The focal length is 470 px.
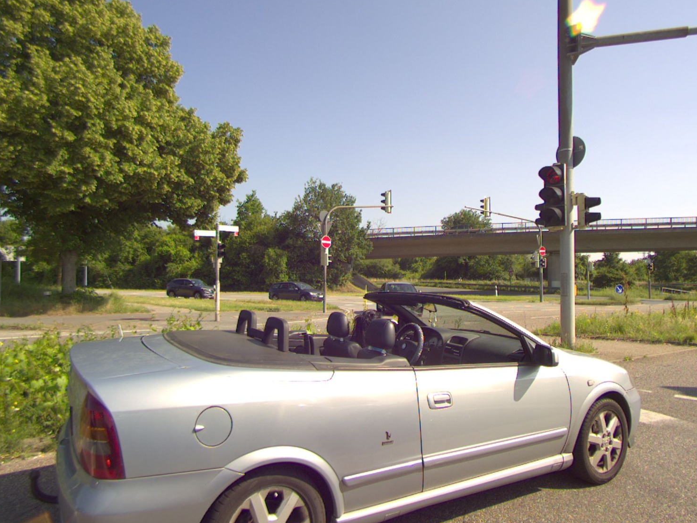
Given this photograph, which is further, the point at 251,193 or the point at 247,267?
the point at 251,193

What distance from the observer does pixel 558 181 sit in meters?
8.68

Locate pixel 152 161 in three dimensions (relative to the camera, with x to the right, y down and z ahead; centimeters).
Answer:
(-771, -378, 1813)

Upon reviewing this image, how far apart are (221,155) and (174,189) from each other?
3.20 metres

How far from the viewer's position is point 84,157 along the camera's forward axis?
15957mm

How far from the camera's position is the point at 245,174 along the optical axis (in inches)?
902

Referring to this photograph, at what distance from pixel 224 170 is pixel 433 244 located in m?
39.6

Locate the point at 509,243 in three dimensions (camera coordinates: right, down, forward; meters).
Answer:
(19.26, -2.09, 56.23)

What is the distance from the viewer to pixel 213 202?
23596 millimetres

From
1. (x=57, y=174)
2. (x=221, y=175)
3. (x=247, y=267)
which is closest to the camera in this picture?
(x=57, y=174)

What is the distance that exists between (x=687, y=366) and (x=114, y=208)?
70.8 ft

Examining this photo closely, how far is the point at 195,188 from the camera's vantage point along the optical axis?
22.5 m

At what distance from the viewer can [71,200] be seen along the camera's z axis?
681 inches

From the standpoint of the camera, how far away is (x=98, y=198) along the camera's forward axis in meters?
17.4

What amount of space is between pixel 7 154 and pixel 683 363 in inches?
799

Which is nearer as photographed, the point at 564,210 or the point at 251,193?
the point at 564,210

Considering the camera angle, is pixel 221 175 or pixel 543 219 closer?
pixel 543 219

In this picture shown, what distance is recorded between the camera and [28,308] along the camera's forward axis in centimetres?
1841

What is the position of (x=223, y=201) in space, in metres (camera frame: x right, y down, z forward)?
(-6.04, -2.78, 22.28)

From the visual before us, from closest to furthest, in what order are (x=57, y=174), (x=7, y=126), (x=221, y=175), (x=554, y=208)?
(x=554, y=208)
(x=7, y=126)
(x=57, y=174)
(x=221, y=175)

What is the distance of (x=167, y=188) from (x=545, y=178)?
15.4 m

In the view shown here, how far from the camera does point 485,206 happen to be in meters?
29.8

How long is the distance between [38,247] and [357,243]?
31.8 meters
